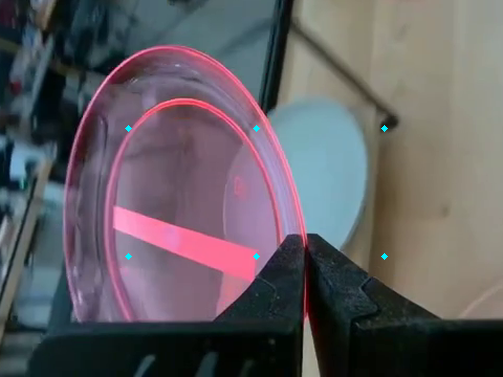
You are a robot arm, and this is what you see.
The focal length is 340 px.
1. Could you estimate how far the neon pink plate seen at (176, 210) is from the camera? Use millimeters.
151 millimetres
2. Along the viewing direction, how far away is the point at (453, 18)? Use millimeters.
317 millimetres
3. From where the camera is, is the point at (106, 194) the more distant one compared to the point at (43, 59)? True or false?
False
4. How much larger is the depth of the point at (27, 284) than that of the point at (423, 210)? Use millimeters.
1970 millimetres
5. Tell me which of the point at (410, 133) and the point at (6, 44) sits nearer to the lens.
The point at (410, 133)
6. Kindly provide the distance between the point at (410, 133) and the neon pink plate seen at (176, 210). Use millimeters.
263 millimetres
